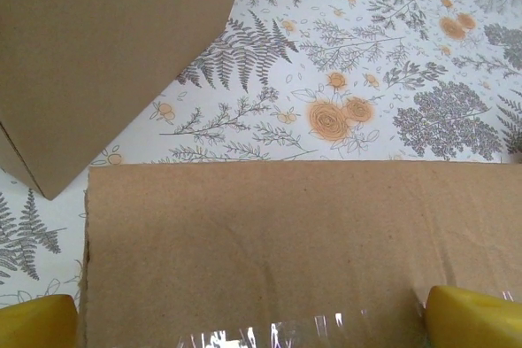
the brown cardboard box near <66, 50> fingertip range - 5 inches
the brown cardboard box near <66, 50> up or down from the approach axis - up
